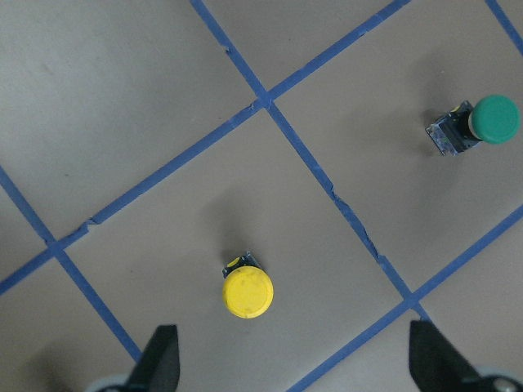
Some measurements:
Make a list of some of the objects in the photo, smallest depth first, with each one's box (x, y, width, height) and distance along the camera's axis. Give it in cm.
yellow round cap: [222, 266, 52, 52], 28.2 cm
green round cap: [471, 95, 50, 49], 29.3 cm
blue tape: [0, 249, 53, 47], 34.9 cm
blue tape: [0, 166, 55, 78], 34.9 cm
blue tape: [57, 220, 35, 30], 35.1 cm
blue tape: [55, 251, 86, 111], 35.2 cm
blue tape: [411, 303, 23, 20], 36.8 cm

